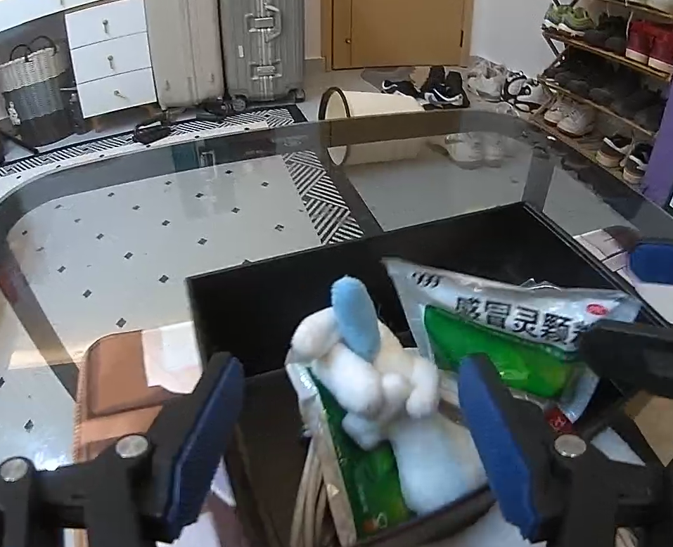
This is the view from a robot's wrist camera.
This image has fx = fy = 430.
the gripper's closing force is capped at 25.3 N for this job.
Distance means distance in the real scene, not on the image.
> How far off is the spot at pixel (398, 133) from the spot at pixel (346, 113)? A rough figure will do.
70 cm
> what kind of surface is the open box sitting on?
a glass table
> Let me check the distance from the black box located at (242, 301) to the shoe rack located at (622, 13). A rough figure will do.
178 cm
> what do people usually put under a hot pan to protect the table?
a trivet
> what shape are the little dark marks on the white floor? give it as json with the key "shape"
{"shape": "diamond"}
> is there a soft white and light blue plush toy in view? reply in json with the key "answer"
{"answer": "yes"}
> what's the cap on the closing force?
25.3 N
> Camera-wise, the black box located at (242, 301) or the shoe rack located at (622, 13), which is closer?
the black box
